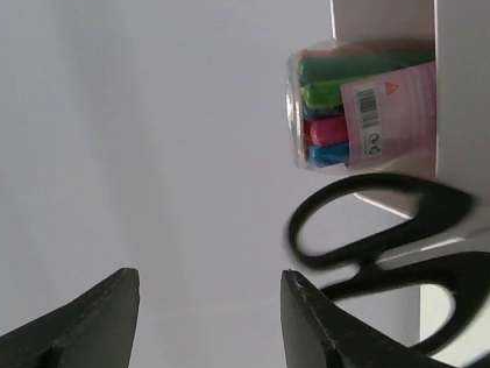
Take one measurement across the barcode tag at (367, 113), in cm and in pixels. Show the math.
True size ≈ 2.3 cm
Endpoints: (363, 84), (374, 155)
Apparent size = √((374 − 363)² + (155 − 84)²) = 72 px
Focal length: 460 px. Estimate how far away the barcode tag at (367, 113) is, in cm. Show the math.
Depth = focal length × true size / apparent size = 460 × 2.3 / 72 = 14.7 cm
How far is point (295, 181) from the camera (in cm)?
55.9
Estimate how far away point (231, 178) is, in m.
0.562
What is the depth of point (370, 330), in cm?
9.3
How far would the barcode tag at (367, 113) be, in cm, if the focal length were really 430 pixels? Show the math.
Depth = focal length × true size / apparent size = 430 × 2.3 / 72 = 13.7 cm
